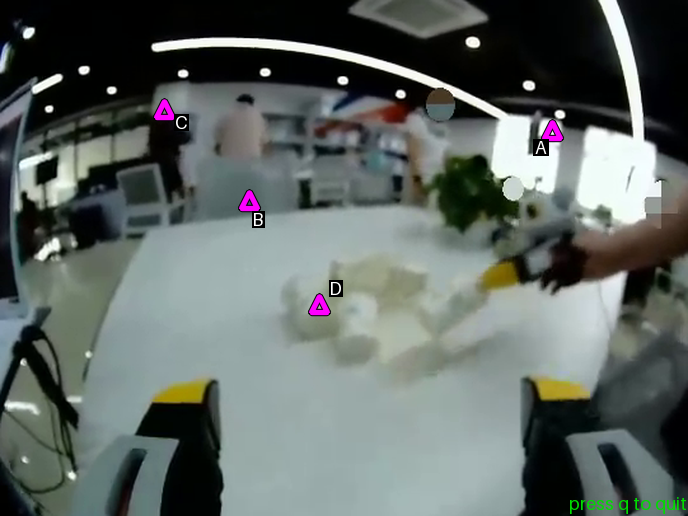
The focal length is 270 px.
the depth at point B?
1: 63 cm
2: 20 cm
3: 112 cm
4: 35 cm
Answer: 3
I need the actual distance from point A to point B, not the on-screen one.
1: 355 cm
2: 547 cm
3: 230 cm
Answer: 2
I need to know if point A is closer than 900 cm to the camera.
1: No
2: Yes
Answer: 2
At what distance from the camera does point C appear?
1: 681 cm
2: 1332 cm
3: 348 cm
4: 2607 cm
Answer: 3
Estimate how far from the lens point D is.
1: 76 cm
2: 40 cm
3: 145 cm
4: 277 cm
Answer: 2
